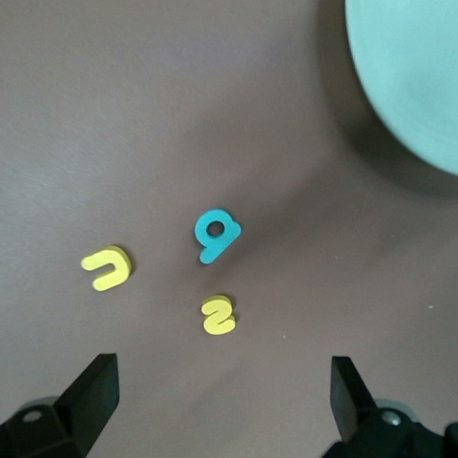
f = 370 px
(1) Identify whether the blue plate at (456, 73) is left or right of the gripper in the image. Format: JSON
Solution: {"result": "right"}
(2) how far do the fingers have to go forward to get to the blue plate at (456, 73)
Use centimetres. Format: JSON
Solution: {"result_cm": 7.0}
